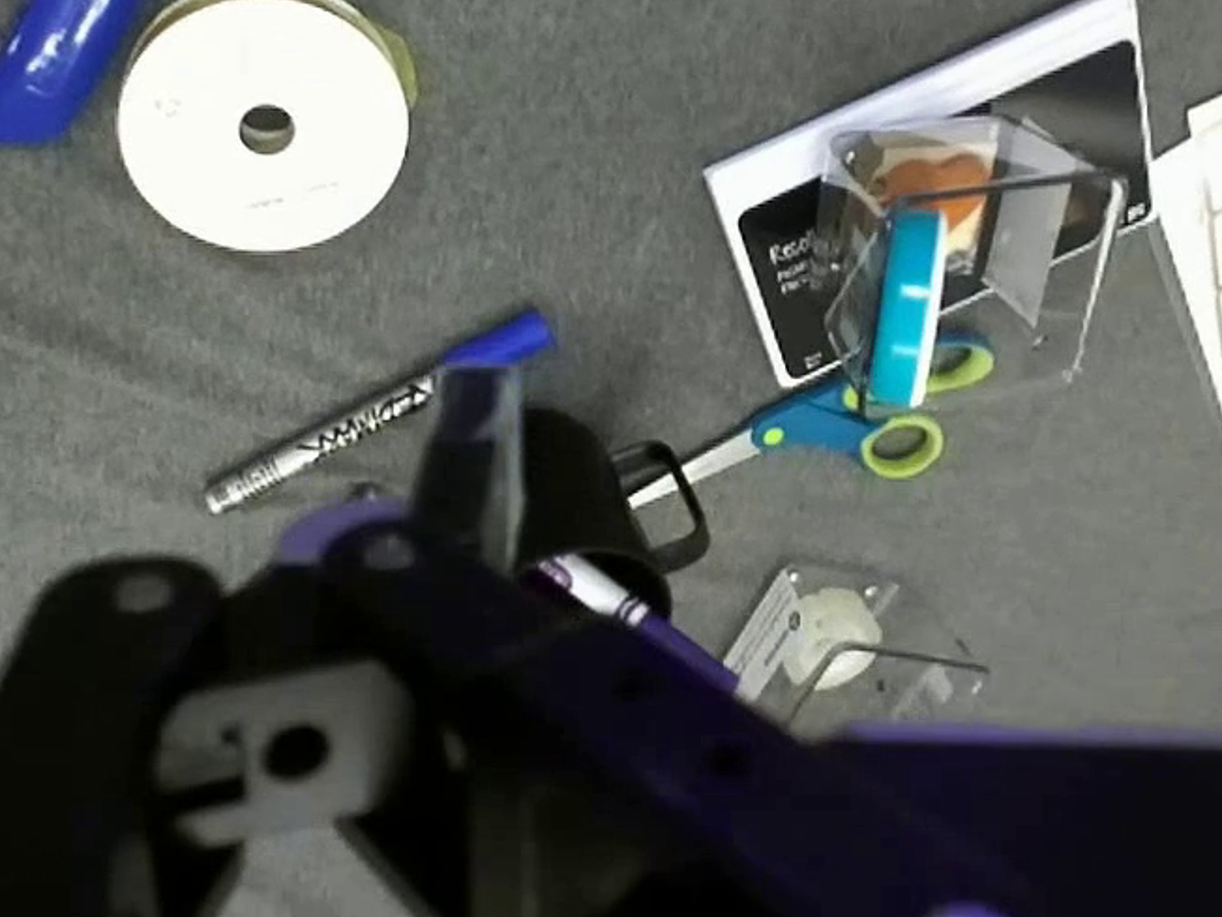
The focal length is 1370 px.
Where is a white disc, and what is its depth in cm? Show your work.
Position in the image: (261, 113)
Opposite edges: (119, 123), (407, 123)
Size in pixels = 407 - 119 = 288 px
True size ~ 10.1 cm
Depth = focal length * true size / size in pixels = 1370 * 10.1 / 288 = 48.0 cm
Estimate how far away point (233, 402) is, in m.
0.579
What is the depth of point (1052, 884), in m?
0.082
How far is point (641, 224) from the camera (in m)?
0.591
